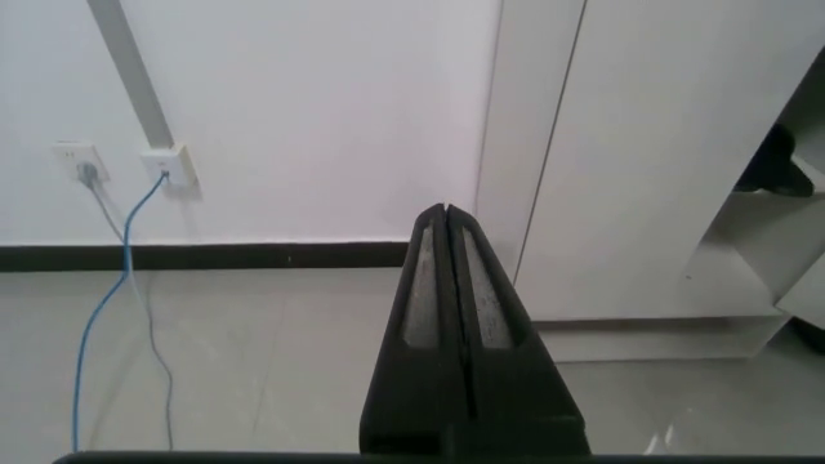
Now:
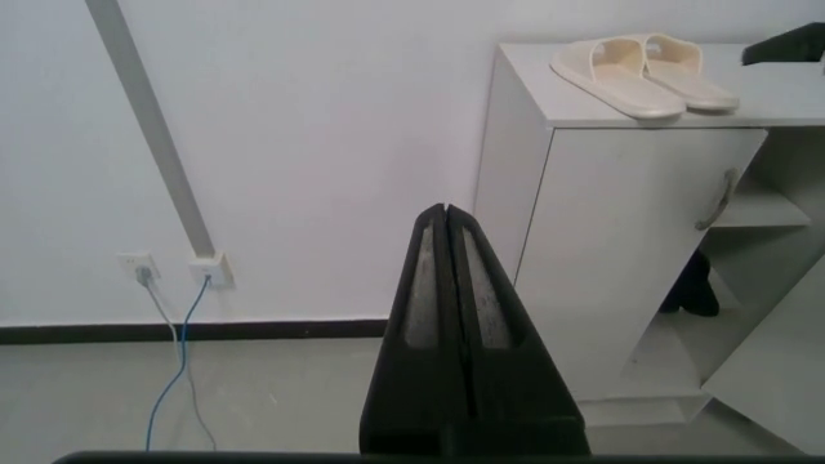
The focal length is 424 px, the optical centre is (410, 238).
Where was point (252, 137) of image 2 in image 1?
out of view
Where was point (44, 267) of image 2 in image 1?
out of view
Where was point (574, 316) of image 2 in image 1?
[633, 167]
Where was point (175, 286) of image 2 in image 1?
[128, 192]
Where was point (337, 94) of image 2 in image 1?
out of view
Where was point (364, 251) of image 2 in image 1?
[356, 142]
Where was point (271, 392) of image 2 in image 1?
[243, 324]
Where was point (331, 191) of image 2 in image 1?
[314, 49]
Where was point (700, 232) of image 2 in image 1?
out of view
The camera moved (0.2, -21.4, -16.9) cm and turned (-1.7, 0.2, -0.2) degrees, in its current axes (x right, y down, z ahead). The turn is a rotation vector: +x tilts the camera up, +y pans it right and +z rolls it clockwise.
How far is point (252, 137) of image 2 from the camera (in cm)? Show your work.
In image 1: out of view, so can't triangulate
Estimated depth ≈ 71.4 cm
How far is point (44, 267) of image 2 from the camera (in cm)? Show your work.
In image 1: out of view, so can't triangulate
Estimated depth ≈ 87.8 cm
